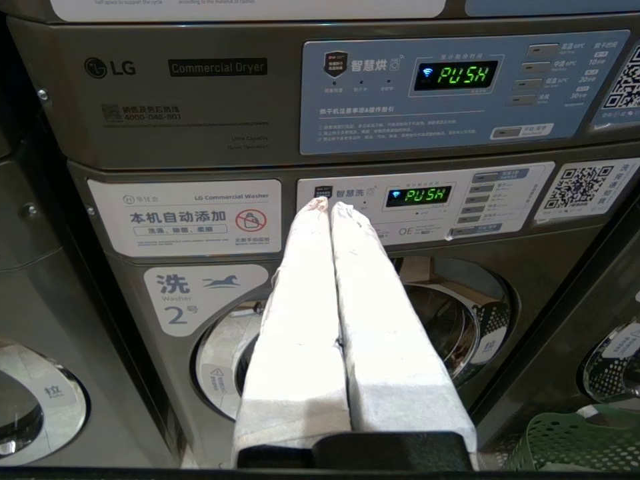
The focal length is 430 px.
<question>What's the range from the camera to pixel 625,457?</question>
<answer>1.063 m</answer>
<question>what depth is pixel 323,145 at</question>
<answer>0.404 m</answer>
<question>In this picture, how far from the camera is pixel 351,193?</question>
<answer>0.457 m</answer>
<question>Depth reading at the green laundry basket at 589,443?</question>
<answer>1.045 m</answer>
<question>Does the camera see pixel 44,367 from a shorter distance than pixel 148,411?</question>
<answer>Yes</answer>
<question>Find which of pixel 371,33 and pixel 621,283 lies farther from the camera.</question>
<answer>Pixel 621,283</answer>
